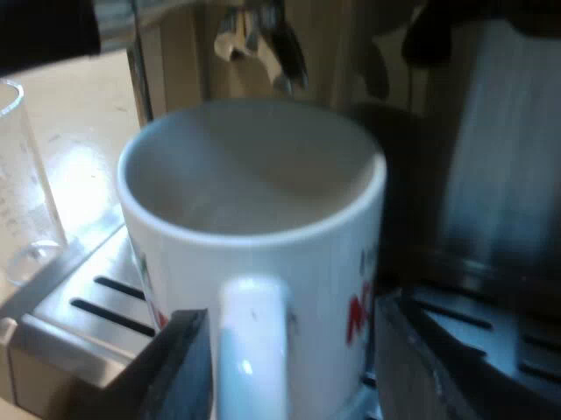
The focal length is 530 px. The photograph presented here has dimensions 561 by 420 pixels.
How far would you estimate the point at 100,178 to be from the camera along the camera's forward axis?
0.424 metres

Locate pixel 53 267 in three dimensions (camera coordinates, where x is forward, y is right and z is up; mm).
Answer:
(269, -117, -24)

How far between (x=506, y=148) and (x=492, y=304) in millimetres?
71

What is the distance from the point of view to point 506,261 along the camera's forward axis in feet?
0.818

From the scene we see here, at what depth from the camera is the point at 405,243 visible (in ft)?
0.878

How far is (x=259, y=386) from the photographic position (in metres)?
0.121

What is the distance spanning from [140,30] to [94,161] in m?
0.311

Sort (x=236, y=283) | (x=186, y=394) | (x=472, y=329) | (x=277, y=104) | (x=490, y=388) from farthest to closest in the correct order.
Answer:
(x=472, y=329) > (x=277, y=104) > (x=236, y=283) > (x=186, y=394) > (x=490, y=388)

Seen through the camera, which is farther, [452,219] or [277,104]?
[452,219]

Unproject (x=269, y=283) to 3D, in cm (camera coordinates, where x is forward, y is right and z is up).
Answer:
(14.0, -0.5, -1.7)

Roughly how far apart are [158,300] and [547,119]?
0.157 meters

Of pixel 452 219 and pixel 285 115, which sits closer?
pixel 285 115

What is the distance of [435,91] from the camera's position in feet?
0.711

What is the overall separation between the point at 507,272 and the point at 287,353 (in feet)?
0.529

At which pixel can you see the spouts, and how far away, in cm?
(263, 44), 18.2 cm

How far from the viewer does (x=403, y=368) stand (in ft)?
0.327

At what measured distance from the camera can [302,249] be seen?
0.139 m

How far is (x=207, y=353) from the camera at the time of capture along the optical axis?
12.1 cm
